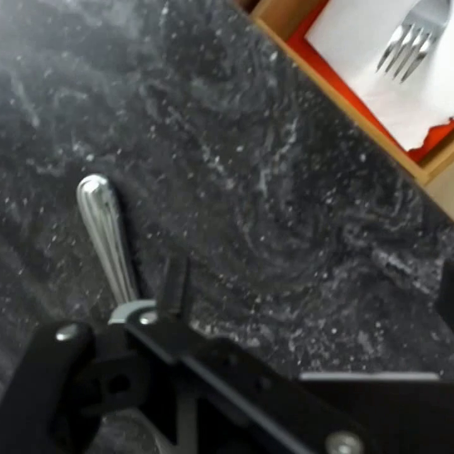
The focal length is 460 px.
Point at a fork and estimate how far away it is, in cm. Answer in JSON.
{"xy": [417, 35], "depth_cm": 30.7}
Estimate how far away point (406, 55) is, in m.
0.311
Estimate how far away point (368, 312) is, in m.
0.208
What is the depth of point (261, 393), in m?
0.083
